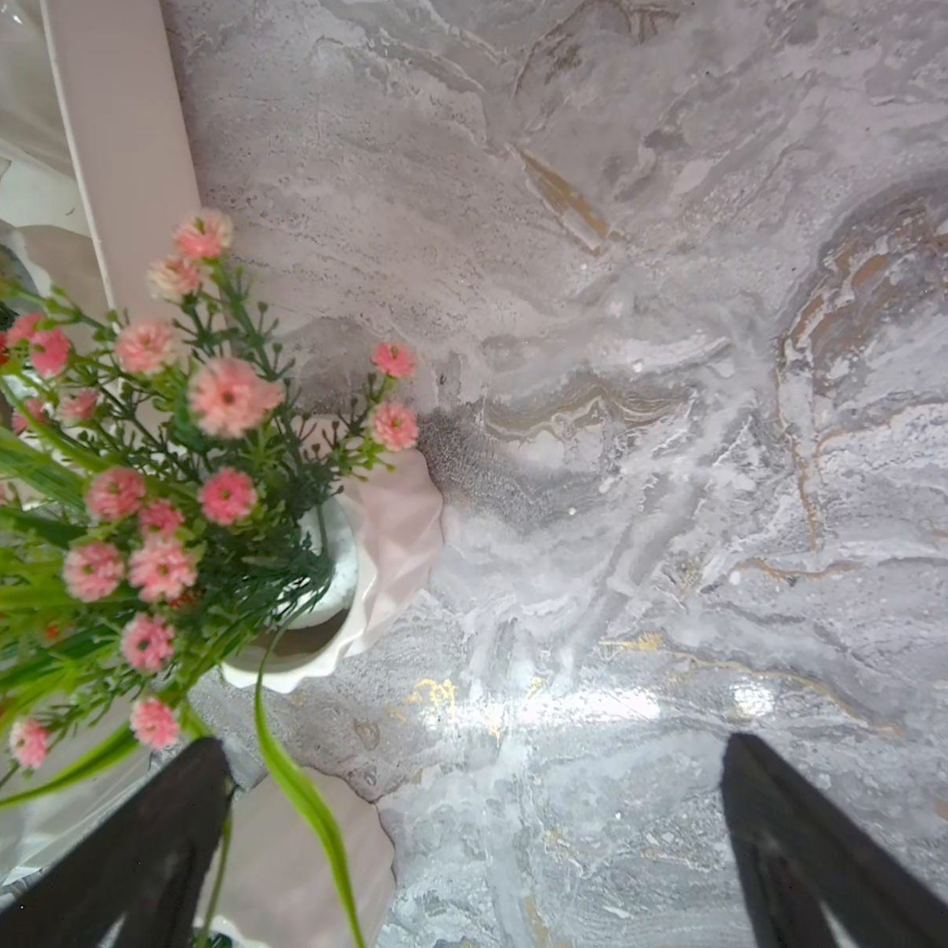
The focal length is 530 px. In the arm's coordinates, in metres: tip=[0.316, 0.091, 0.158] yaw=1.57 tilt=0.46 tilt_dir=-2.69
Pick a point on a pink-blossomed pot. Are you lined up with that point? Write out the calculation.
Pink-blossomed pot: at (384, 538)
Spot straight below the gripper: (540, 568)
Offset right in the image: about -0.047 m
Offset up in the image: about 0.022 m
Image right, in the arm's axes = (cos(yaw), sin(yaw)) = (cos(1.57), sin(1.57)) = (0.001, 1.000)
Image up, in the arm's axes = (-sin(yaw), cos(yaw)) = (-1.000, 0.001)
Move = offset right * image right + offset up * image up = -0.047 * (0.001, 1.000) + 0.022 * (-1.000, 0.001) = (-0.022, -0.047) m
New position = tip + move = (0.316, 0.091) + (-0.022, -0.047) = (0.294, 0.044) m
Length of the move = sqrt((-0.022)^2 + (-0.047)^2) = 0.052 m
Lined up (within 0.02 m)? 0.052 >= 0.02, so no
